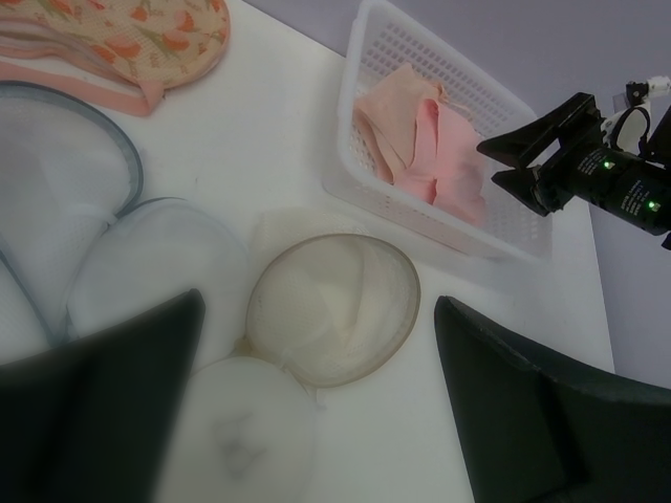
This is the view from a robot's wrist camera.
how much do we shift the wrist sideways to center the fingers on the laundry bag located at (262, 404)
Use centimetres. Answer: left by 6.4
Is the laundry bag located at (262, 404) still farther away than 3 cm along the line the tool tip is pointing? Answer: yes
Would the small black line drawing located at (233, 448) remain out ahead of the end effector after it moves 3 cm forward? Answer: no
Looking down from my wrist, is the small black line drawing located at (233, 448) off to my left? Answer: yes
